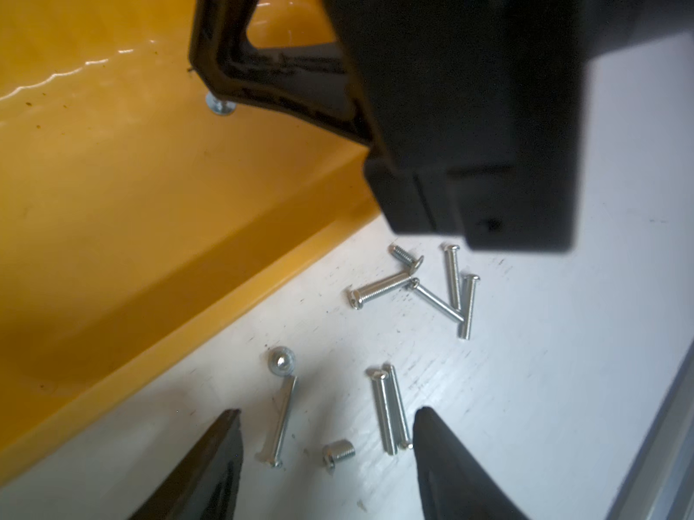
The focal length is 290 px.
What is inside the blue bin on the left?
The bin on the left is yellow-orange, not blue, and a small metal screw can be seen inside it.
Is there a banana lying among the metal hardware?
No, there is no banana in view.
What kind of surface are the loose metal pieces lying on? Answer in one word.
Table
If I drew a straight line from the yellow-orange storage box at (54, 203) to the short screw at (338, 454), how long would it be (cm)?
16.0 centimetres
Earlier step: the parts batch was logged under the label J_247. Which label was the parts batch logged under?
The parts batch was logged under the label J_247.
